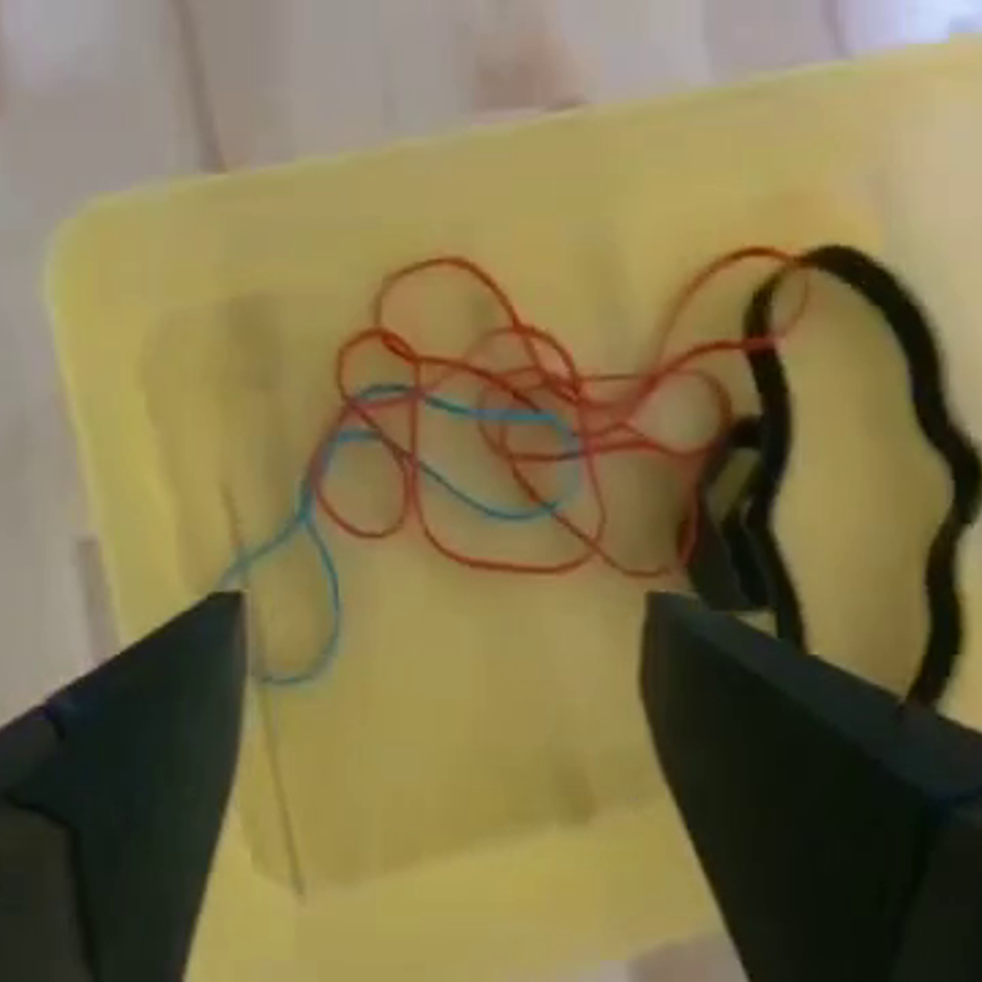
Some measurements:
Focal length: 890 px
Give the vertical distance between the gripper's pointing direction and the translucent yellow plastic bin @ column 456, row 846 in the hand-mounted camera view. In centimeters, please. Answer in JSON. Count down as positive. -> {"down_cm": 12.5}
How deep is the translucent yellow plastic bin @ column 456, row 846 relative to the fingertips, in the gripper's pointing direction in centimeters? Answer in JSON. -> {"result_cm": 10.2}
